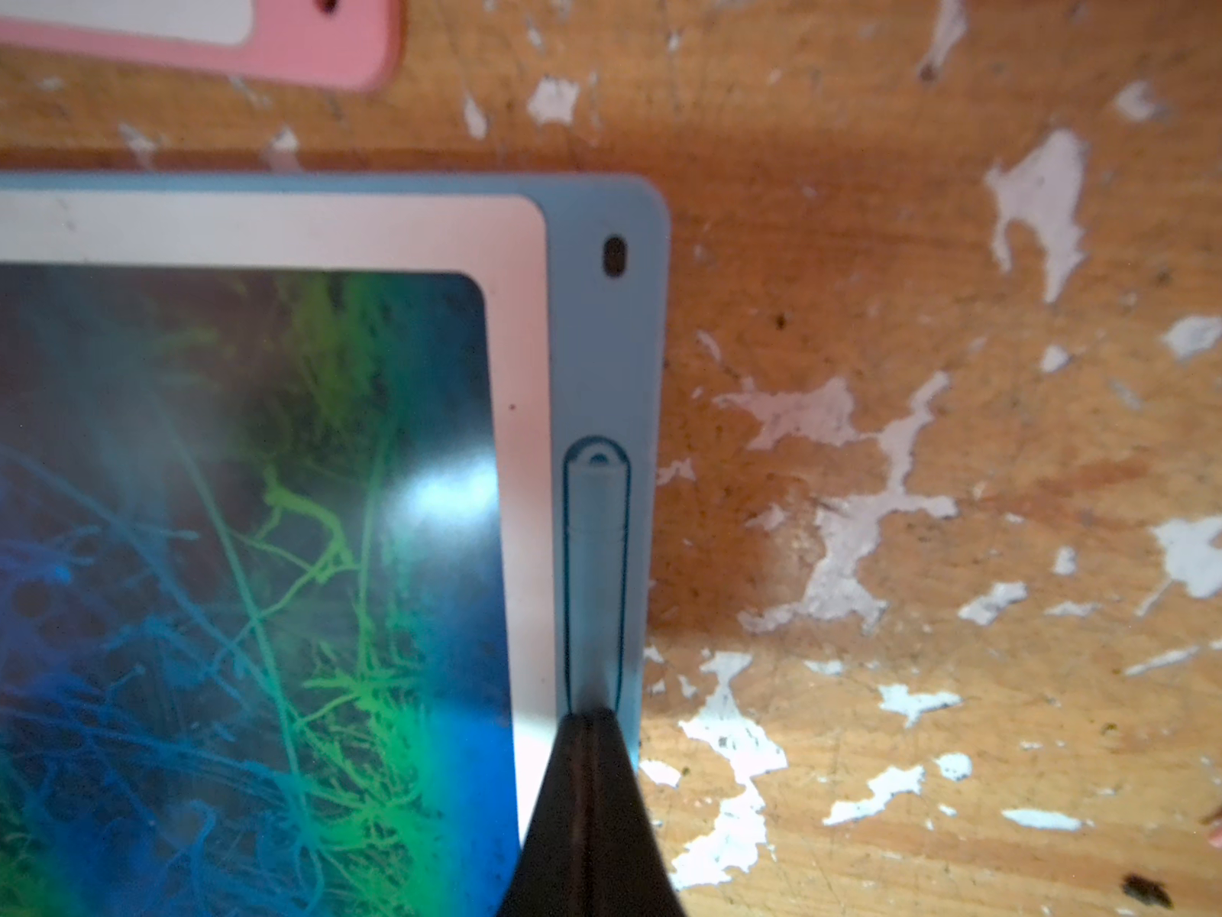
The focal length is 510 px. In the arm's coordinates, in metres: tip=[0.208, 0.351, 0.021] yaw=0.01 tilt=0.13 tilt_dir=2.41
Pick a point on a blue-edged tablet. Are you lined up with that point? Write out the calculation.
Blue-edged tablet: pixel (266, 422)
Going straight down, the gripper lands at: (597, 720)
Gap right in the picture ≈ -0.050 m
Gap up in the picture ≈ 0.057 m
Picture right, in the arm's axes = (cos(yaw), sin(yaw)) = (cos(0.01), sin(0.01)) = (1.000, 0.010)
Picture up, in the arm's axes = (-sin(yaw), cos(yaw)) = (-0.010, 1.000)
Move = gap right × picture right + gap up × picture up = -0.050 × (1.000, 0.010) + 0.057 × (-0.010, 1.000) = (-0.051, 0.057) m
New position = tip + move = (0.208, 0.351) + (-0.051, 0.057) = (0.157, 0.408) m
Length of the move = √((-0.051)² + 0.057²) = 0.076 m
Lined up (within 0.02 m)? 0.076 ≥ 0.02, so no
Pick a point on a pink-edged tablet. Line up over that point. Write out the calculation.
Pink-edged tablet: pixel (323, 43)
Going straight down, the gripper lands at: (597, 720)
Gap right in the picture ≈ -0.035 m
Gap up in the picture ≈ 0.102 m
Picture right, in the arm's axes = (cos(yaw), sin(yaw)) = (cos(0.01), sin(0.01)) = (1.000, 0.010)
Picture up, in the arm's axes = (-sin(yaw), cos(yaw)) = (-0.010, 1.000)
Move = gap right × picture right + gap up × picture up = -0.035 × (1.000, 0.010) + 0.102 × (-0.010, 1.000) = (-0.036, 0.102) m
New position = tip + move = (0.208, 0.351) + (-0.036, 0.102) = (0.172, 0.453) m
Length of the move = √((-0.036)² + 0.102²) = 0.108 m
Lined up before moving (within 0.02 m)? 0.108 ≥ 0.02, so no
